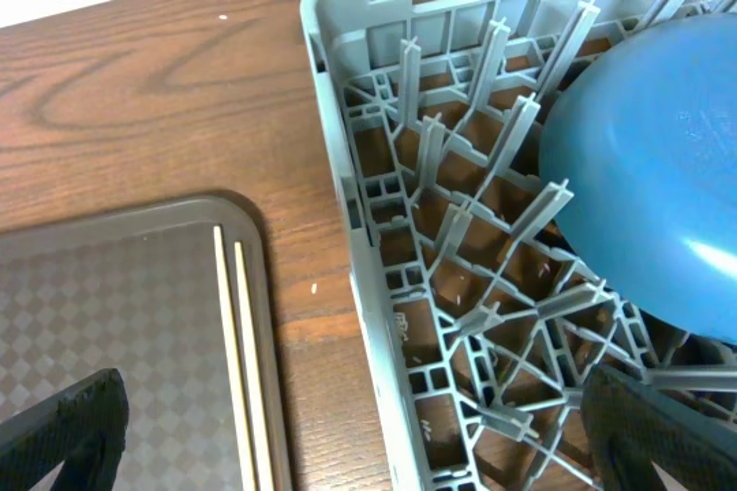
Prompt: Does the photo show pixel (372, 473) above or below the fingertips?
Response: below

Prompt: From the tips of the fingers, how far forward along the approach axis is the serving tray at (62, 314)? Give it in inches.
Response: 7.7 in

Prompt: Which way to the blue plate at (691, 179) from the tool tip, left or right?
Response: right

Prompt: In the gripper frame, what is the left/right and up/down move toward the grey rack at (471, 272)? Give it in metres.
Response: 0.077 m right, 0.073 m down

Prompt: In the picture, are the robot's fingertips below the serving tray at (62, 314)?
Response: yes

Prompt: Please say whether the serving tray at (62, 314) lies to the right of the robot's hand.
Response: no

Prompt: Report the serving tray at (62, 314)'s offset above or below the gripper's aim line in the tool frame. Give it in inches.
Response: 4.3 in down

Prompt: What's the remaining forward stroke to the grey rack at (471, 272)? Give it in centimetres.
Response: 19.8 cm

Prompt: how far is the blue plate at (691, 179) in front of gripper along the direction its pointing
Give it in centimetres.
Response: 13.3 cm

